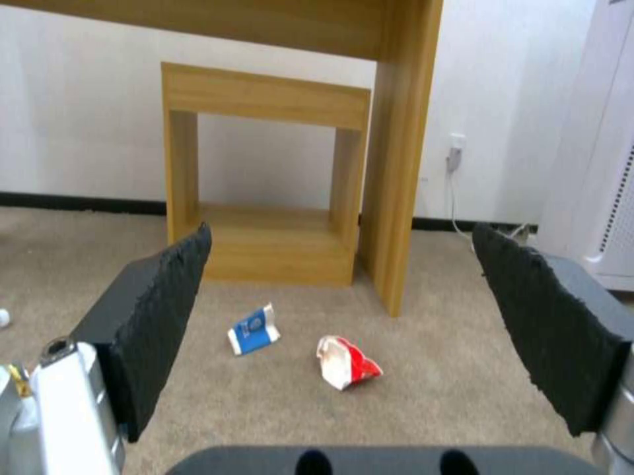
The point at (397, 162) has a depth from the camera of 92.0 cm.
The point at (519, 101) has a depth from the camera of 151.1 cm.
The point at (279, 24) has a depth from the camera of 102.8 cm.
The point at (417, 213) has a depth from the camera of 158.1 cm.
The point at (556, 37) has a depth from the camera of 145.7 cm.
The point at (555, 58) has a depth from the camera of 148.0 cm.
